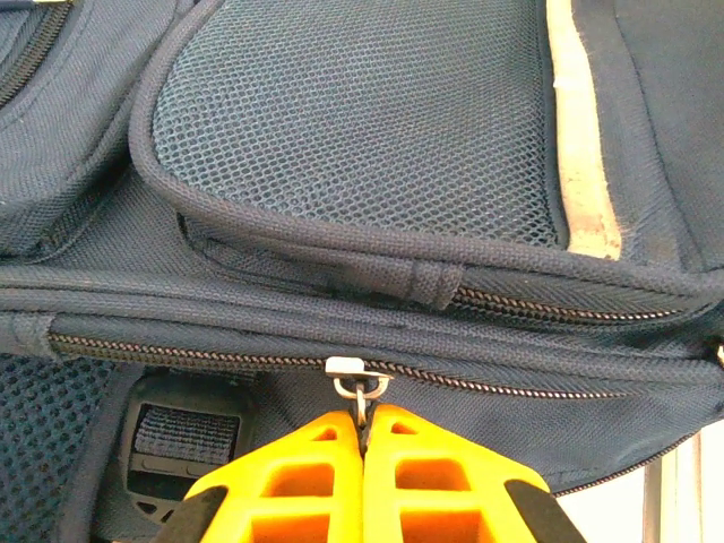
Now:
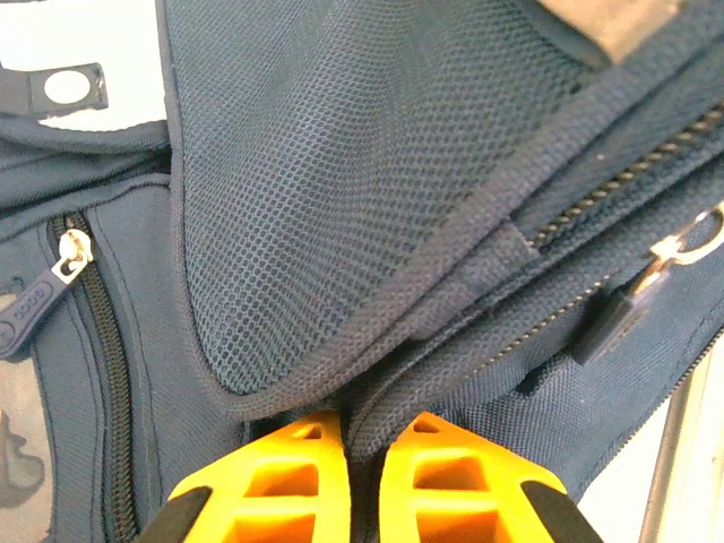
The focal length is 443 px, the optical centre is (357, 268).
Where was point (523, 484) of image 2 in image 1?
on the gripper
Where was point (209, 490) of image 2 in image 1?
on the gripper
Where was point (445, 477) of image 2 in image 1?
moved
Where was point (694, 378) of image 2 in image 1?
hidden
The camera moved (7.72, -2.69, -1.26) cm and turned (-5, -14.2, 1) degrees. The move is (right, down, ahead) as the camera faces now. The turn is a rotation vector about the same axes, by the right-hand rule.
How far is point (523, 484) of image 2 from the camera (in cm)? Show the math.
Match in image 1: it moves with the camera, so can't triangulate
Depth ≈ 6.2 cm
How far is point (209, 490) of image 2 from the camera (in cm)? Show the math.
Match in image 1: it moves with the camera, so can't triangulate
Depth ≈ 6.3 cm
